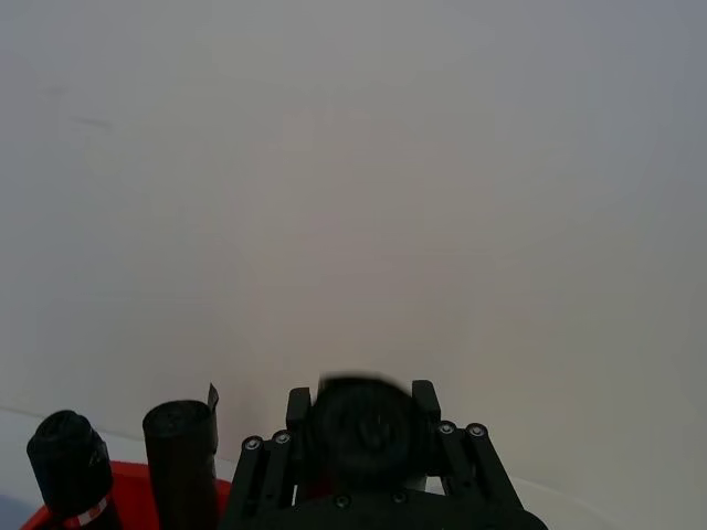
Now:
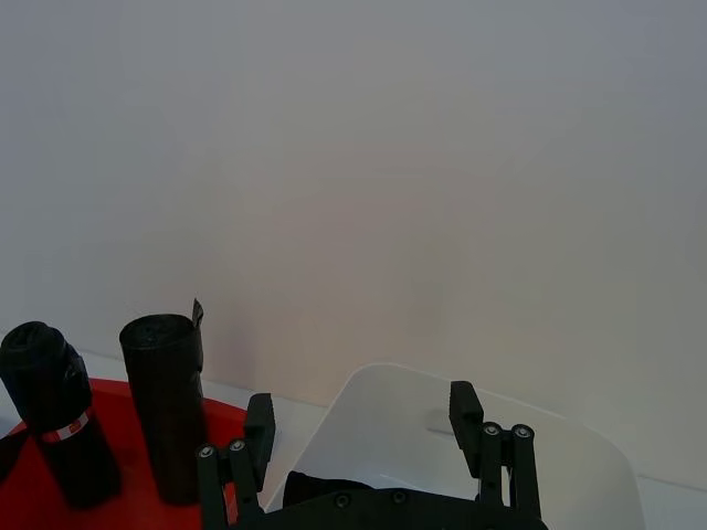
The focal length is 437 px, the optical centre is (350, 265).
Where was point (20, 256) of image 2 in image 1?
[47, 341]
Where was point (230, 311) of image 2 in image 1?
[242, 391]
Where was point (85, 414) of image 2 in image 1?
[105, 499]
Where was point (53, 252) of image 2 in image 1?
[78, 337]
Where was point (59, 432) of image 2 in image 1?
[79, 517]
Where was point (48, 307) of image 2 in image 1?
[69, 389]
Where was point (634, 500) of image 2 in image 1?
out of view
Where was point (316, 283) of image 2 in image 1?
[322, 363]
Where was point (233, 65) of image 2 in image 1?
[247, 176]
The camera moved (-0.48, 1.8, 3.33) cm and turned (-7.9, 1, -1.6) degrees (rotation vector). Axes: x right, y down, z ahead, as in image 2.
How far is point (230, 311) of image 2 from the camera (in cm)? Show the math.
Same point in image 1: (242, 391)
Lens distortion: small
Without the rotation = (242, 391) rotated by (7.9, -1, 1.6) degrees = (235, 325)
Shift in y = 325 - 311 = 14 px
Pixels from centre = 325 - 265 = 60 px
Depth = (focal length * move down - pixels from centre * move ahead) / shift = (437 * 1.8 - 60 * 3.33) / 14 = (786.6 - 199.8) / 14 = 586.8 / 14 = 41.9 cm
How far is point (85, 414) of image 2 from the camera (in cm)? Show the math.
Same point in image 1: (105, 499)
Lens distortion: small
Without the rotation = (105, 499) rotated by (7.9, -1, 1.6) degrees = (105, 422)
Shift in x = 105 - 85 = 20 px
Pixels from centre = 105 - 350 = -245 px
Depth = (focal length * move right - pixels from centre * move ahead) / shift = (437 * (-0.48) - (-245) * 3.33) / 20 = (-209.76 - (-815.85)) / 20 = 606.09 / 20 = 30.3 cm
